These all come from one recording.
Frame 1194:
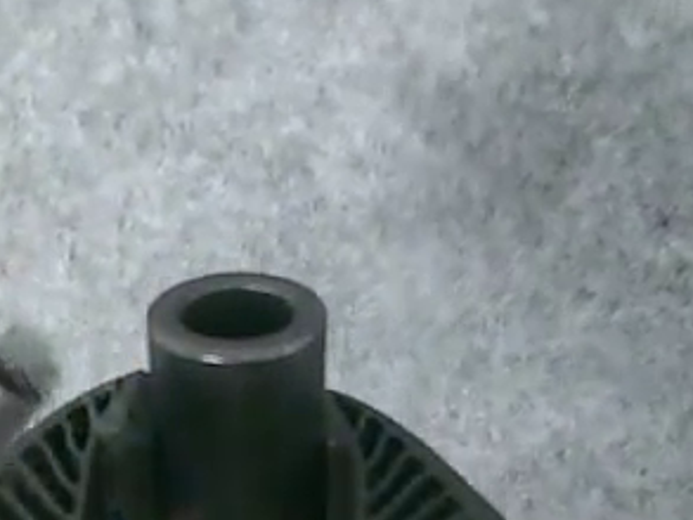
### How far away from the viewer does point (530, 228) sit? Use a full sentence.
The camera sees point (530, 228) at a depth of 8.6 in.

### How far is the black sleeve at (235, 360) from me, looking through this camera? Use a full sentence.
The scene depth at the black sleeve at (235, 360) is 4.4 in.

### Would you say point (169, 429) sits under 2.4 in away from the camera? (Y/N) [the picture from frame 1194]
N

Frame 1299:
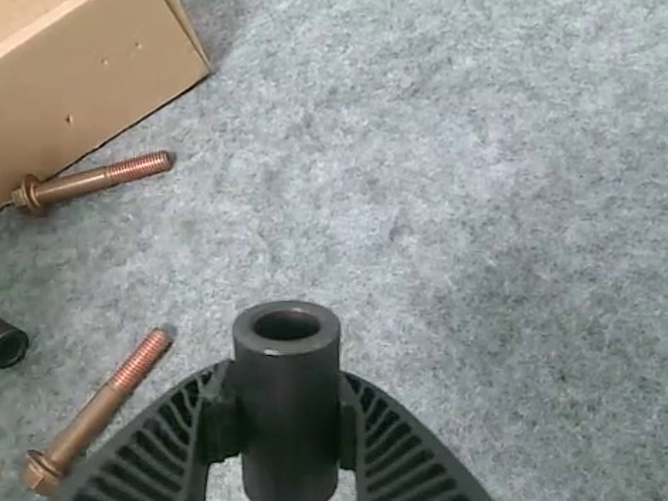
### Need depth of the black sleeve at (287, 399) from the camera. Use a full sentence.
The picture puts the black sleeve at (287, 399) at a depth of 4.5 in.

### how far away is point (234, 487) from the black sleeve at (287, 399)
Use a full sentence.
The Euclidean distance from the black sleeve at (287, 399) to point (234, 487) measures 5.2 in.

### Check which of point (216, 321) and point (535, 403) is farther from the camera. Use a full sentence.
For point (216, 321) versus point (535, 403), the deeper object is point (216, 321).

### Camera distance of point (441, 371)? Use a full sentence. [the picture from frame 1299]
The distance from the camera to point (441, 371) comes out to 9.0 in.

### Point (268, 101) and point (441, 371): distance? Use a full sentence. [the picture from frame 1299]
The straight-line distance between point (268, 101) and point (441, 371) is 6.0 in.

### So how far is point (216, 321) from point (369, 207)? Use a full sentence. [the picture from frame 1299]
The real-world distance between point (216, 321) and point (369, 207) is approximately 3.1 in.

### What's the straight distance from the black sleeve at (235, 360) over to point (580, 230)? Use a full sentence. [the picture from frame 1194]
The Euclidean distance from the black sleeve at (235, 360) to point (580, 230) measures 4.7 in.

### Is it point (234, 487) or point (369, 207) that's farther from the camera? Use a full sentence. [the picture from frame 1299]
Of point (234, 487) and point (369, 207), the one sitting further away is point (369, 207).

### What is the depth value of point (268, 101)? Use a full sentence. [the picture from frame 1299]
Measured from the camera, point (268, 101) is 11.9 in away.

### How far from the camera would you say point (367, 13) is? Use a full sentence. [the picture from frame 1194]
In camera coordinates, point (367, 13) has a depth of 9.0 in.

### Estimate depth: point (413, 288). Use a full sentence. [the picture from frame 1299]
From where the picture was taken, point (413, 288) is about 9.7 in away.

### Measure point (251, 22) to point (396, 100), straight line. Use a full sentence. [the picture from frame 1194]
A string stretched from point (251, 22) to point (396, 100) would measure 1.5 in.

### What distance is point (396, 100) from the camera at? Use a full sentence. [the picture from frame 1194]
The distance from the camera to point (396, 100) is 8.9 in.

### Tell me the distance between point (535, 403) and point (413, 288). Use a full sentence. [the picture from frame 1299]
Taking depth into account, point (535, 403) and point (413, 288) are 2.4 in apart.

